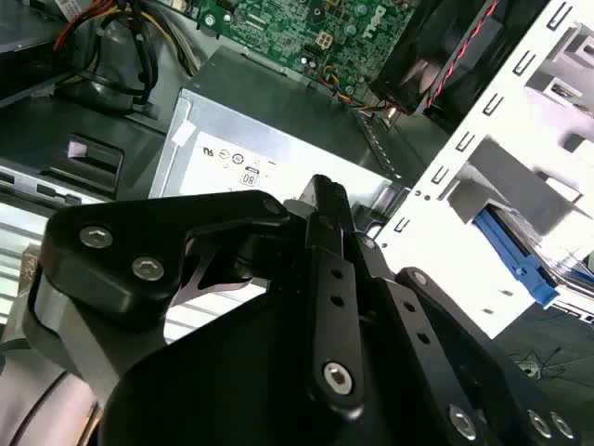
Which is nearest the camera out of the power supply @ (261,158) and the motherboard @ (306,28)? power supply
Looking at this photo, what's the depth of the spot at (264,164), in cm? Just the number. 21.5
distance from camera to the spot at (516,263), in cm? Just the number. 31.7
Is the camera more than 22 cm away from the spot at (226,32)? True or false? True
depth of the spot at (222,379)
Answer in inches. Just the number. 2.5
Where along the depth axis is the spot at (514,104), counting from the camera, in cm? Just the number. 35.3
